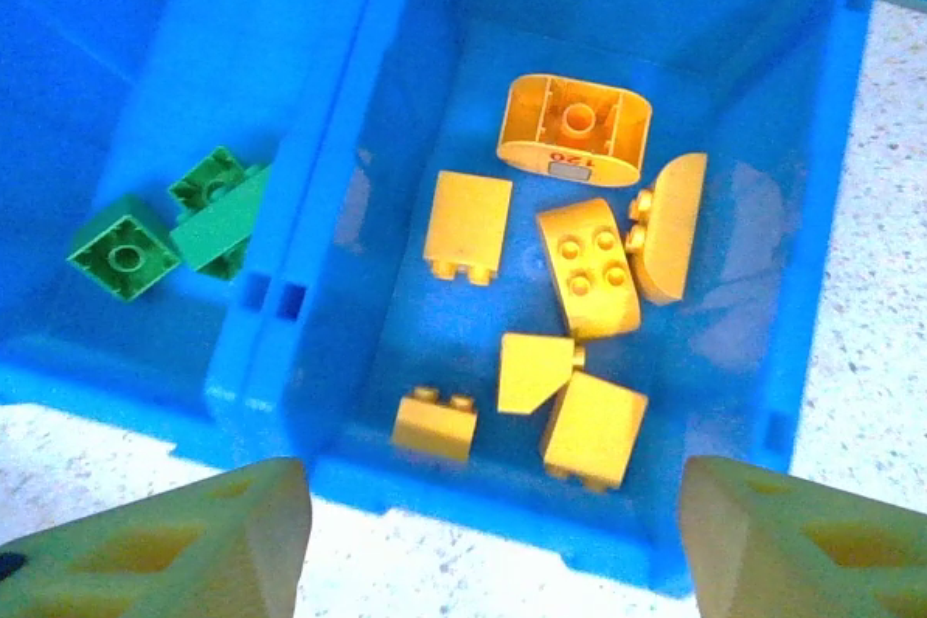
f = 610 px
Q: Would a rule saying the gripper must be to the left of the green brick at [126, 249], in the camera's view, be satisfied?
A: no
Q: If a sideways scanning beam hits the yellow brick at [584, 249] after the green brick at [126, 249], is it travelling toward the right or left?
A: right
